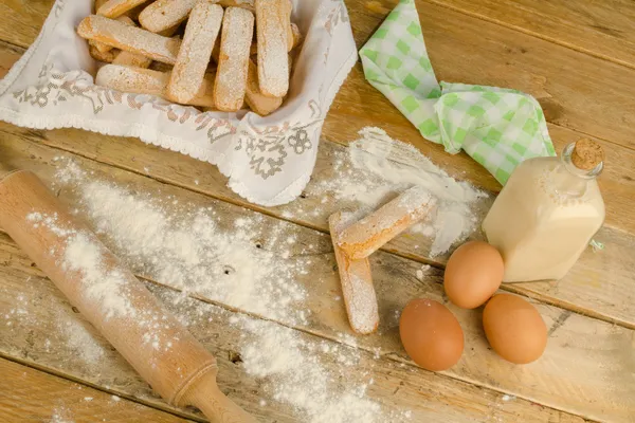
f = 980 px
Would you say the glass milk bottle lies more than 1700 mm from where the camera is? (yes/no)

No

dist pixel (351, 52) to the ladyfinger biscuit at pixel (356, 284), in millimetres? Leave out the unit.

222

How far away from the viewer does the ladyfinger biscuit at pixel (356, 284) sit, in millimetres? Leave out the unit.

766

In this image, which is closer: the brown egg at pixel (431, 334) or pixel (351, 52)?

brown egg at pixel (431, 334)

what depth is pixel (213, 123) at
Report lengths in millimetres. Leave out the unit.

794

